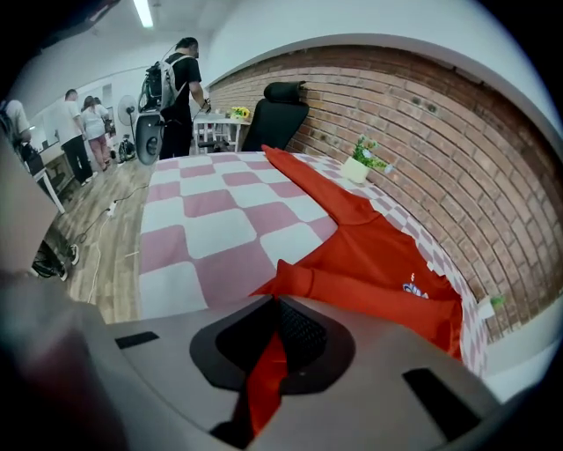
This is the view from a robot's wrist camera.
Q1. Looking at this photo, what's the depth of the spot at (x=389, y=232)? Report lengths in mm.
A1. 252mm

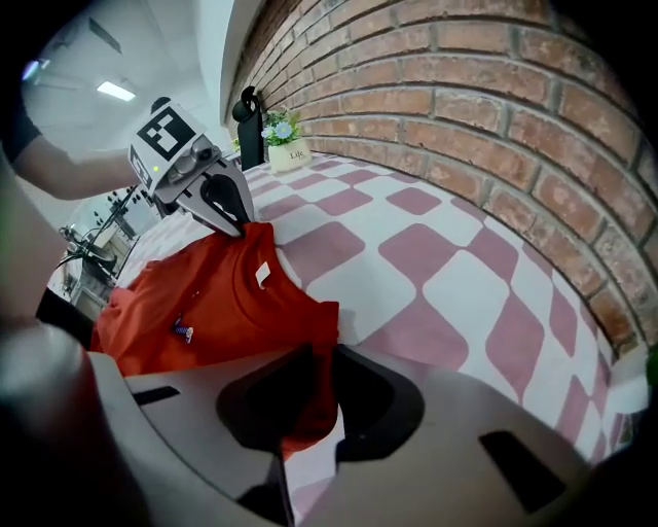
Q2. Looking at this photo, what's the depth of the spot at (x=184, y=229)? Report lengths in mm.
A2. 310mm

